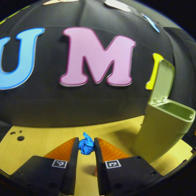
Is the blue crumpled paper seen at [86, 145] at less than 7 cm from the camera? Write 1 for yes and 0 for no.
0
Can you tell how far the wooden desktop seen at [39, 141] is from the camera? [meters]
0.335
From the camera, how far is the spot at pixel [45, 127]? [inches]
18.0
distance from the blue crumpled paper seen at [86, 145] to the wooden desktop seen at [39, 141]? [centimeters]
41.6
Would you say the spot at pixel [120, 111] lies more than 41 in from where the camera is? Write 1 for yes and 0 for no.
0
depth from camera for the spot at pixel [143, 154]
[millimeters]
257
